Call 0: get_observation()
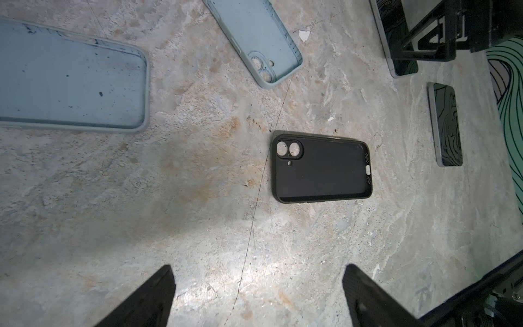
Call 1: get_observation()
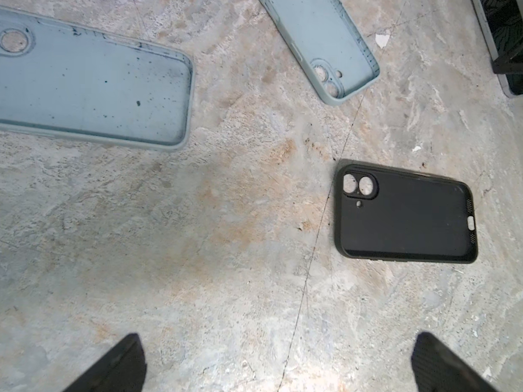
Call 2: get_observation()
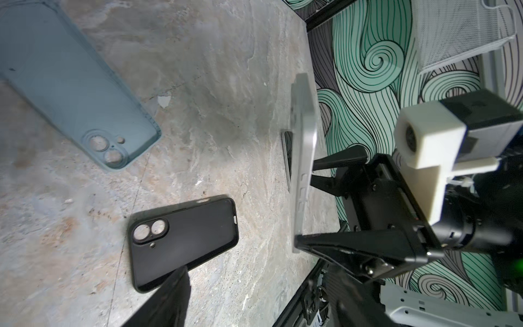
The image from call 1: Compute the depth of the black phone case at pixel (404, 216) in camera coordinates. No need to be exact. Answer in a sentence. I'd estimate 26 cm.
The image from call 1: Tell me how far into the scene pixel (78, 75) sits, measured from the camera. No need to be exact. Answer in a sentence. That's 20 cm.
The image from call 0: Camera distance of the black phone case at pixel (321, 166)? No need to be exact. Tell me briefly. 24 cm.
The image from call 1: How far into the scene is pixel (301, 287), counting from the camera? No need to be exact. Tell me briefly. 22 cm from the camera.
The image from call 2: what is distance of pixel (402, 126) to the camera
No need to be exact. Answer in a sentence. The depth is 12 cm.
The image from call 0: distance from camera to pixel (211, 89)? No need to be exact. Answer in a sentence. It's 20 cm away.
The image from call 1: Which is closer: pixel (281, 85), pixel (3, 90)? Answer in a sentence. Pixel (3, 90) is the nearer one.
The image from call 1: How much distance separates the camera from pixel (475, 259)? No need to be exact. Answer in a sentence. It's 27 cm away.
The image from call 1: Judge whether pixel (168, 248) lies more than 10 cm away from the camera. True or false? True
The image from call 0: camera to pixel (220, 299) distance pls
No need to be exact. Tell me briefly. Close to 18 cm.
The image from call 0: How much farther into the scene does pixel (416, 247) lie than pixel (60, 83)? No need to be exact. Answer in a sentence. Depth difference is 14 cm.
